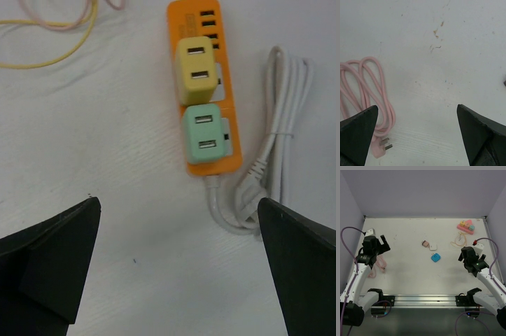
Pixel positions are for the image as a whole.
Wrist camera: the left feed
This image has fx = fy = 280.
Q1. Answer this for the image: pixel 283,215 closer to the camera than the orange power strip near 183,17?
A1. Yes

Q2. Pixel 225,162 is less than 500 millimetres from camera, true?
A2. Yes

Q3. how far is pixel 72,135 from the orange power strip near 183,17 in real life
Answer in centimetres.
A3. 14.8 centimetres

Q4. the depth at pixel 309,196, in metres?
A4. 0.263 metres

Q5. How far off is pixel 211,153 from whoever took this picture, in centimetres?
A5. 19.3 centimetres

